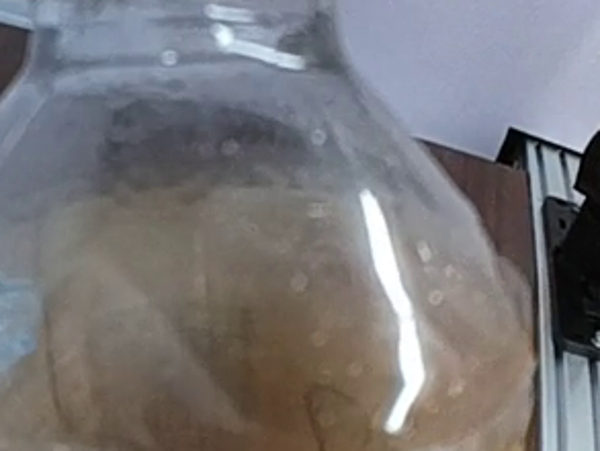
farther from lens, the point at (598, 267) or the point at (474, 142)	point at (474, 142)
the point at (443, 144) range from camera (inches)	30
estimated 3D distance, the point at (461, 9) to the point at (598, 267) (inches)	12
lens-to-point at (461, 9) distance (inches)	26
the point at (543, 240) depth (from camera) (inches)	23
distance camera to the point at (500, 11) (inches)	26
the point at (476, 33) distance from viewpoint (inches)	27
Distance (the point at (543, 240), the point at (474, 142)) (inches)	8
